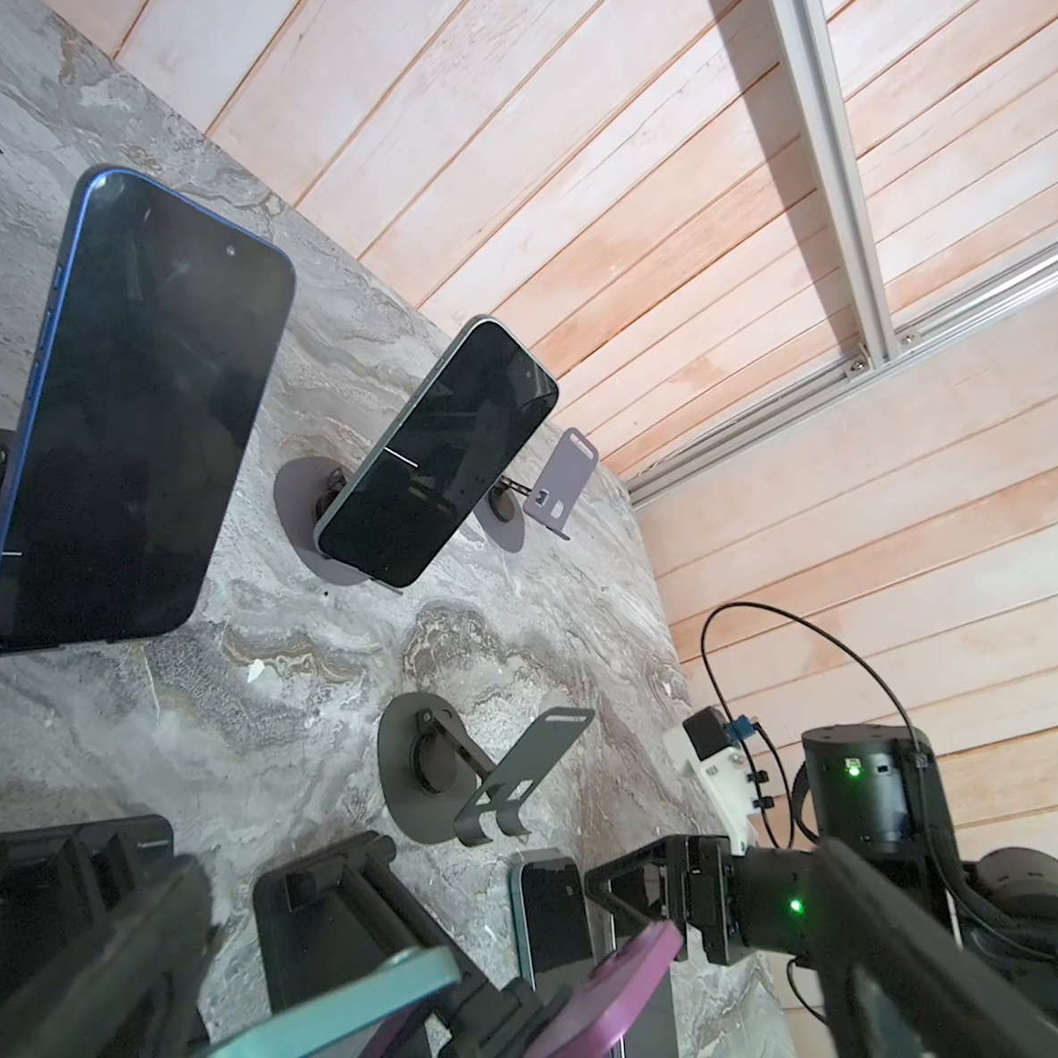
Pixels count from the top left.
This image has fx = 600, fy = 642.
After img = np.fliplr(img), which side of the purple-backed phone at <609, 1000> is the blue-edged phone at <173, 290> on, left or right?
right
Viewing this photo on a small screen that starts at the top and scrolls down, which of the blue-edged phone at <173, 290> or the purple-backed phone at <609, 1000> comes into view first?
the blue-edged phone
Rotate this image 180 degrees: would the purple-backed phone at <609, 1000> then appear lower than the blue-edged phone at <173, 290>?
no
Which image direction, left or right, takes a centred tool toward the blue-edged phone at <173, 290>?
left
